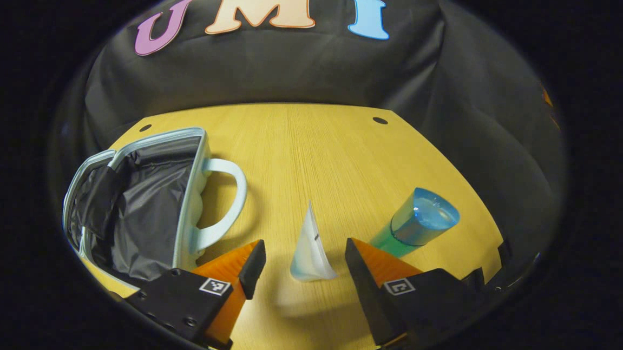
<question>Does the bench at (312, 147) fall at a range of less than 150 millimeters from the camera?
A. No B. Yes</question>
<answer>A</answer>
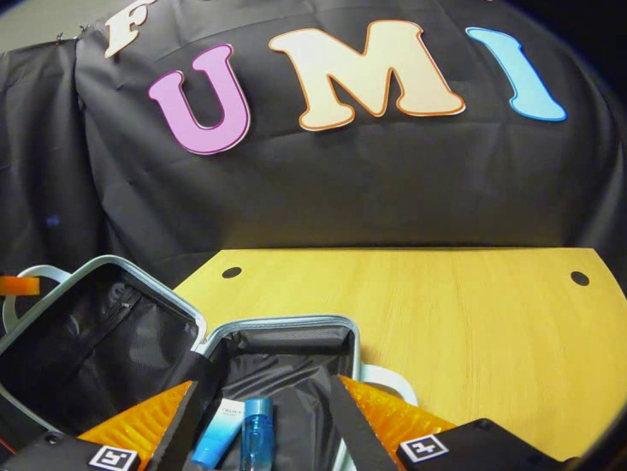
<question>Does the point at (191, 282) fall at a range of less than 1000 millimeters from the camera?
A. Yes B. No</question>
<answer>A</answer>
